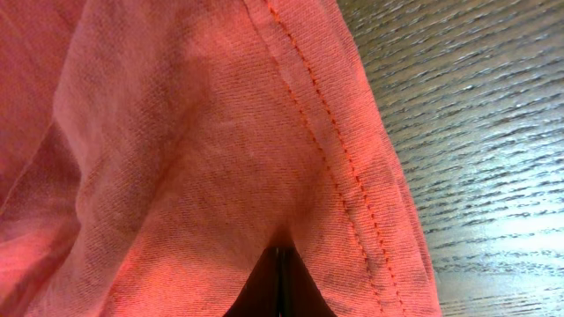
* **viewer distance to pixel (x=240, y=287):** 4 inches
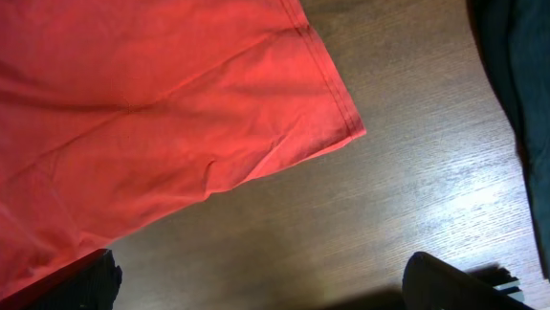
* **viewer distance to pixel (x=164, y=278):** 14 inches
